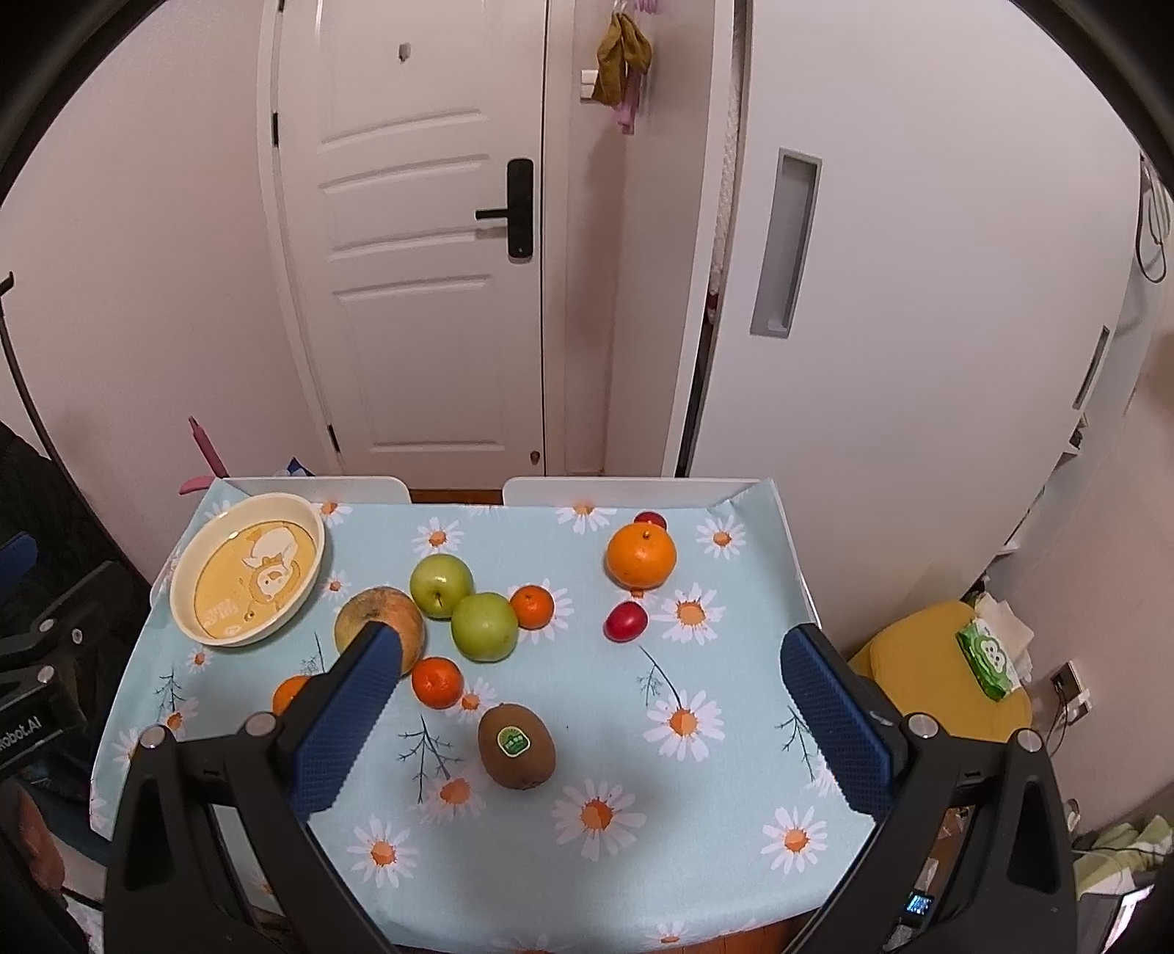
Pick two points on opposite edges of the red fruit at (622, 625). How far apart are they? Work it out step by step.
Physical size ≈ 3.5 cm
Edge pixels: (610, 638), (641, 607)
Apparent size = √((641 - 610)² + (638 - 607)²) = 44 px
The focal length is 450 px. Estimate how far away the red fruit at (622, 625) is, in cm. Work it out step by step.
Distance from the camera = focal length · physical size / apparent size = 450 · 3.5 / 44 = 35.8 cm
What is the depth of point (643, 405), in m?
0.700
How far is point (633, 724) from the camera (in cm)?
30.3
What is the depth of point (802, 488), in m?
0.571
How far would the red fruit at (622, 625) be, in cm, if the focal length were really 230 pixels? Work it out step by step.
Distance from the camera = focal length · physical size / apparent size = 230 · 3.5 / 44 = 18.3 cm
